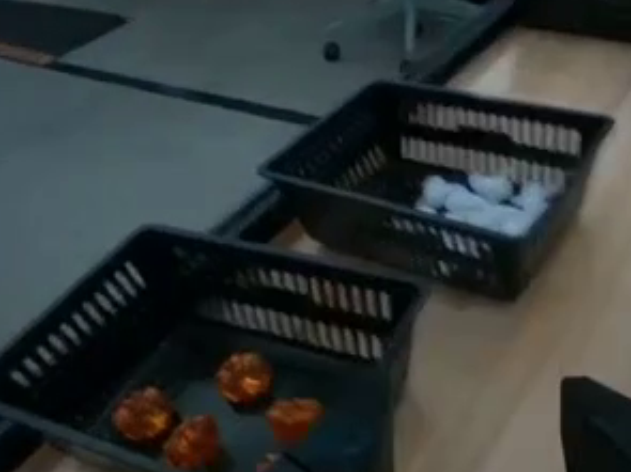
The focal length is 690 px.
quick q: the spot at pixel (294, 107) farther from cam than the spot at pixel (202, 253)? Yes or no?
Answer:
yes
What's the z-distance of the spot at pixel (229, 443) from the camera?
Answer:
Approximately 29.5 centimetres.
Out of the spot at pixel (610, 13) and the spot at pixel (383, 240), which is closer in?
Answer:
The spot at pixel (383, 240) is in front.
Depth reading at the spot at pixel (398, 39)?
Answer:
Depth: 272.2 centimetres.
how far away is the spot at pixel (383, 240) from the spot at pixel (398, 39)
Answer:
It's about 251.2 centimetres.
